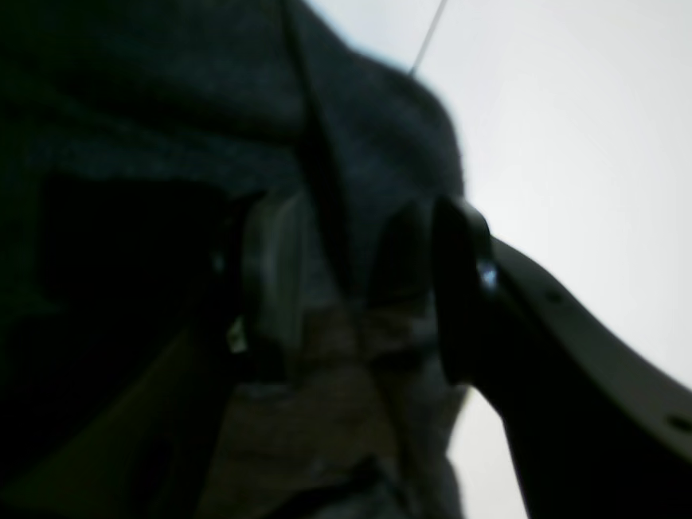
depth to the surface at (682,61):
15.6 cm
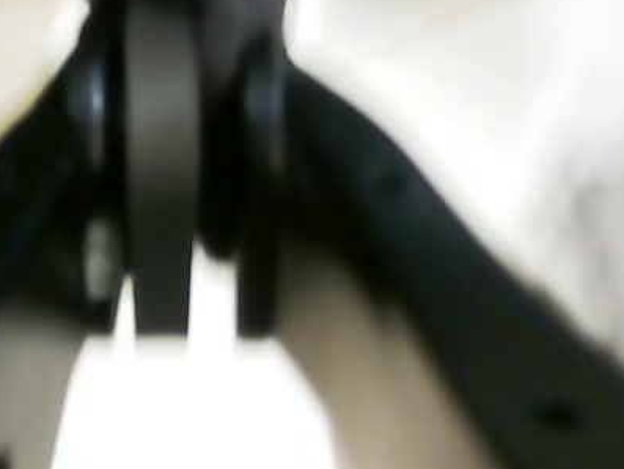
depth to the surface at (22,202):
7.6 cm
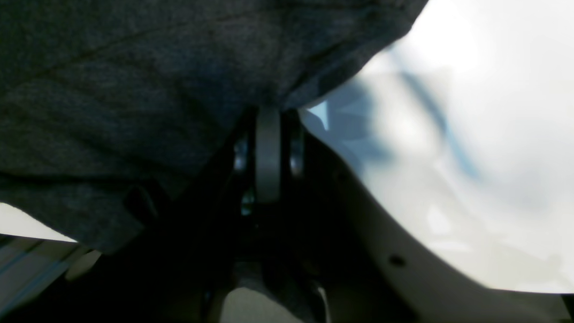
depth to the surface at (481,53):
9.1 cm
